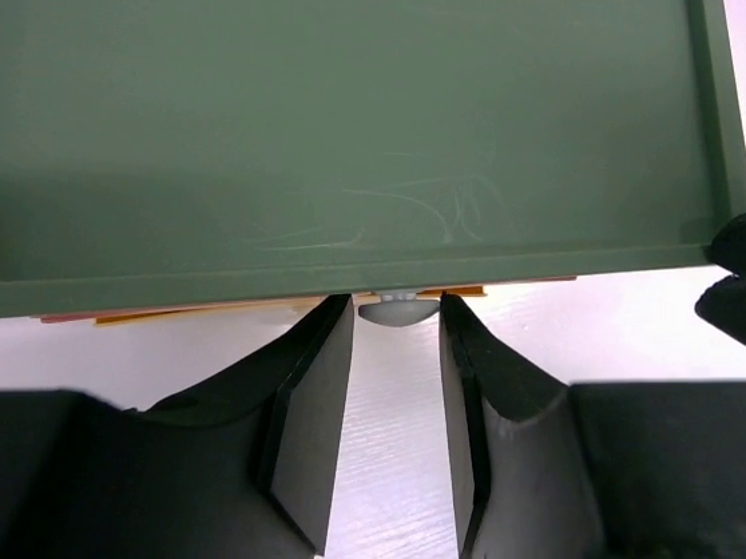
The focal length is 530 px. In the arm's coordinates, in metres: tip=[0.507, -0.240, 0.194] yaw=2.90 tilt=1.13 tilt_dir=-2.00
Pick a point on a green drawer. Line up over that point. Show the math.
Green drawer: at (358, 92)
Going straight down, the gripper lands at: (391, 303)
Offset right in the picture ~ -0.023 m
Offset up in the picture ~ 0.038 m
Picture right, in the arm's axes = (cos(yaw), sin(yaw)) = (cos(2.90), sin(2.90)) = (-0.971, 0.239)
Picture up, in the arm's axes = (-sin(yaw), cos(yaw)) = (-0.239, -0.971)
Move = offset right * picture right + offset up * picture up = -0.023 * (-0.971, 0.239) + 0.038 * (-0.239, -0.971) = (0.013, -0.042) m
Goal = tip + move = (0.507, -0.240) + (0.013, -0.042) = (0.520, -0.282) m
Distance to move = sqrt(0.013**2 + (-0.042)**2) = 0.044 m
Lined up to begin with (within 0.02 m)? 0.044 >= 0.02, so no
